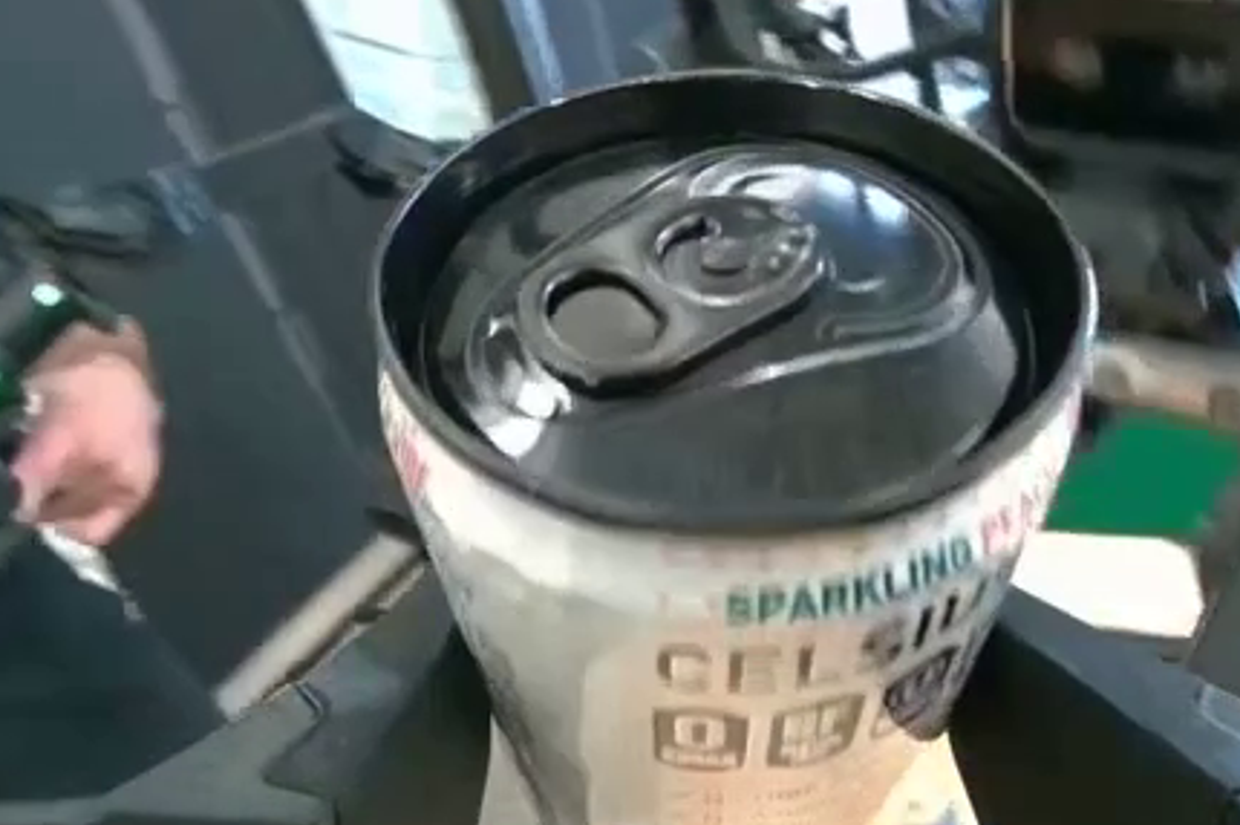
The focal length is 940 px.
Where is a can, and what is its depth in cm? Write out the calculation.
Location: (733, 289)
Endpoints: (419, 526), (1036, 526)
Apparent size = 1036 - 419 = 617 px
True size ≈ 4.7 cm
Depth = focal length * true size / apparent size = 940 * 4.7 / 617 = 7.2 cm
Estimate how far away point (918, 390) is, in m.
0.070
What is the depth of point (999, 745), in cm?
8.9
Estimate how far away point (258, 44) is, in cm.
214.9
